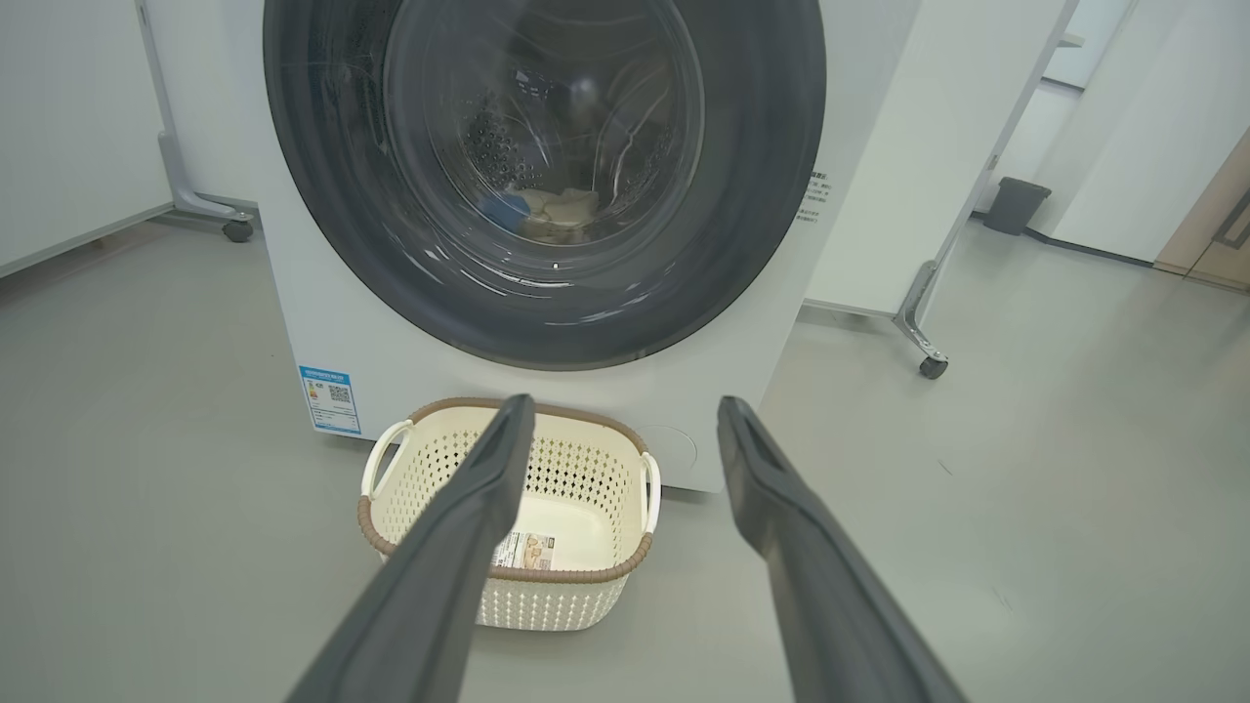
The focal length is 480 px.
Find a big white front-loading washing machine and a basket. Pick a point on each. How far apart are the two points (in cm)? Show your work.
Big white front-loading washing machine: pixel (553, 169), depth ≈ 51.5 cm
Basket: pixel (588, 514), depth ≈ 65.2 cm
Offset across the image ≈ 42.6 cm
Depth offset = 65.2 - 51.5 = 13.7 cm
Distance = sqrt(offset across the image^2 + depth offset^2) = sqrt(42.6^2 + 13.7^2) = 44.7 cm
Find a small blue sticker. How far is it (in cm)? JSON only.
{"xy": [327, 384], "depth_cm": 62.0}
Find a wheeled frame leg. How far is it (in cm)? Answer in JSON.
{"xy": [935, 362], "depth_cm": 115.1}
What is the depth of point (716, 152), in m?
0.437
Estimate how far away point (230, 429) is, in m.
0.677
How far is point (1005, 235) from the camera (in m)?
2.920
